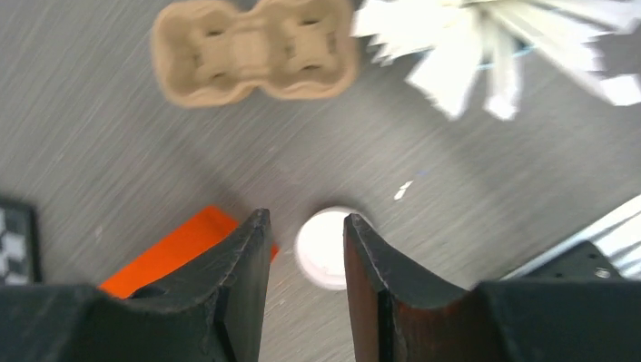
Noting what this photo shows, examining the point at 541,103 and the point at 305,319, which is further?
the point at 305,319

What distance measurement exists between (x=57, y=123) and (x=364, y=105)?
0.434 meters

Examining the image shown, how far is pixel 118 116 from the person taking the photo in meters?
0.521

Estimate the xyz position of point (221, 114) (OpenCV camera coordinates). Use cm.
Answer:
(-12.3, -8.3, 48.9)

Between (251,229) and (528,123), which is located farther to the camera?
(528,123)

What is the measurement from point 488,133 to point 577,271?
18.0 centimetres

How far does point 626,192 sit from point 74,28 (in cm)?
68.2

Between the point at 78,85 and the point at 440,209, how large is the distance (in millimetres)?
500

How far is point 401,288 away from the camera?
8.0cm

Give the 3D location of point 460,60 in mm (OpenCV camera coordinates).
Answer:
(89, -77, 249)

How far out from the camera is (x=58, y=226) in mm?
593

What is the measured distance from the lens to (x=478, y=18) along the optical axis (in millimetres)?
302

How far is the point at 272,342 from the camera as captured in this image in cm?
56.1

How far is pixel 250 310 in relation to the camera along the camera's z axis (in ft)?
0.359

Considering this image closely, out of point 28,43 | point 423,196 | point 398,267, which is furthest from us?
point 28,43

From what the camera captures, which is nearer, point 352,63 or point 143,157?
point 352,63

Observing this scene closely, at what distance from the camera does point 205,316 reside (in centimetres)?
6.4

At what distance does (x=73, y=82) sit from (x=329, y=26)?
36.6cm

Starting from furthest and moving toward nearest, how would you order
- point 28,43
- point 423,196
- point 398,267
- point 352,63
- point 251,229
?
point 28,43
point 423,196
point 352,63
point 251,229
point 398,267

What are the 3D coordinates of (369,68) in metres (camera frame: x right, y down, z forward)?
(0.054, -0.126, 0.436)

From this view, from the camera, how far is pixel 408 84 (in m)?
0.432

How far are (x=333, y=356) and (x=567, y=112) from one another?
1.363 feet

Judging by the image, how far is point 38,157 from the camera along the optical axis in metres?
0.567
